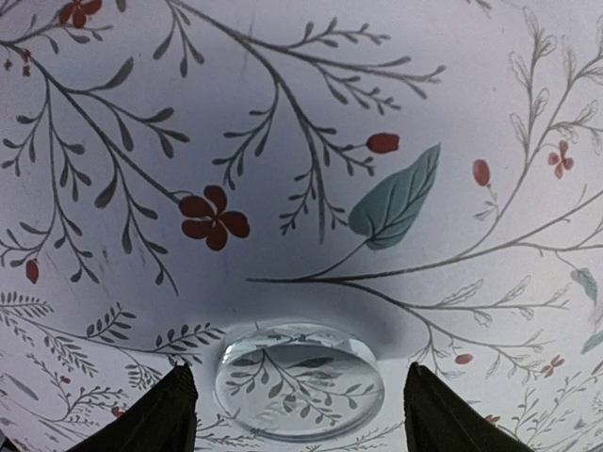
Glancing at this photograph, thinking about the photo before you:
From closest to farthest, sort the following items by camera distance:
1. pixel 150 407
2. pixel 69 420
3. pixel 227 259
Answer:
pixel 150 407 → pixel 227 259 → pixel 69 420

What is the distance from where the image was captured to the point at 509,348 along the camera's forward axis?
0.104 m

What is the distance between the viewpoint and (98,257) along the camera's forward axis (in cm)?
9.0

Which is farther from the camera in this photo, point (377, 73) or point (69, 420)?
point (69, 420)

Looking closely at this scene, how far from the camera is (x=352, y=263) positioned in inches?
3.53

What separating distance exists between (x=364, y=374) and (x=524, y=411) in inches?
4.57

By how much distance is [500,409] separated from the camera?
0.120m

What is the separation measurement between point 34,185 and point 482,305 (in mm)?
157

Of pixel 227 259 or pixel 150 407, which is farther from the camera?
pixel 227 259

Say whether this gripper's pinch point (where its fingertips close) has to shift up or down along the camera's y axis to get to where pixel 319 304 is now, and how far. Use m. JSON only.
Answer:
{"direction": "up", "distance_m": 0.027}

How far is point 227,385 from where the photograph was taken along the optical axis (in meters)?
0.101

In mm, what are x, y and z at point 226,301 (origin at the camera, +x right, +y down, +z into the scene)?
(-22, 24, 94)

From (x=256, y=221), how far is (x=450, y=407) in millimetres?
70

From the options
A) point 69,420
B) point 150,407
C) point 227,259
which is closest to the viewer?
point 150,407

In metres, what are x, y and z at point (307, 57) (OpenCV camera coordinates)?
(0.002, -0.040, 0.071)

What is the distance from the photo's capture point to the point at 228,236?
0.285 ft

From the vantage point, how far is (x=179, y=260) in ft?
0.293

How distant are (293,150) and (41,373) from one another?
163 millimetres

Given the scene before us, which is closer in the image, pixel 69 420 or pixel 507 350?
pixel 507 350

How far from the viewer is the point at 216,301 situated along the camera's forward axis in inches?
3.71

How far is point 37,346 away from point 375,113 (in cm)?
16.6

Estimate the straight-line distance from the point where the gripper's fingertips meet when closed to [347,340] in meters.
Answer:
0.021

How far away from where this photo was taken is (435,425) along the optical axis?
6.7 cm

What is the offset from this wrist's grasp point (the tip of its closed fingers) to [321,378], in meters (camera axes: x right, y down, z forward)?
(0.007, 0.001, 0.005)

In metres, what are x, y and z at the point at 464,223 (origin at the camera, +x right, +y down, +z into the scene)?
(0.049, 0.001, 0.086)

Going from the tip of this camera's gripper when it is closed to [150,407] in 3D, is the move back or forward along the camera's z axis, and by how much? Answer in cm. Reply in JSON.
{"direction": "back", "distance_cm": 2.8}

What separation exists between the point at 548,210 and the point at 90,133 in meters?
0.144
